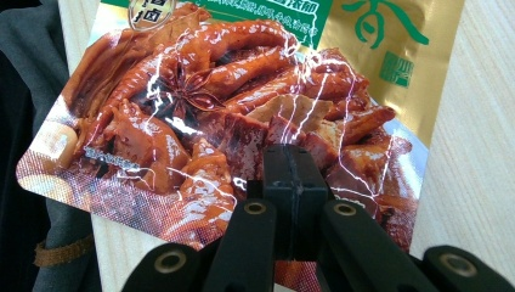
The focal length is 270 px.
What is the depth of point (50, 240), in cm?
17.3
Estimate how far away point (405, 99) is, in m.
0.113
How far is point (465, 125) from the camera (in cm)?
11.4
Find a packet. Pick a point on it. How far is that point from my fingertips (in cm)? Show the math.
Where the fingertips would meet: at (278, 161), depth ≈ 11.2 cm
Packet: at (203, 83), depth ≈ 11.2 cm
Forward = object depth - fingertip depth = 11.2 - 11.2 = 0.0 cm
Right of the fingertips ≈ -3.2 cm
Down from the fingertips ≈ -3.3 cm
Distance = sqrt(forward^2 + right^2 + down^2) = sqrt(0.0^2 + (-3.2)^2 + (-3.3)^2) = 4.6 cm
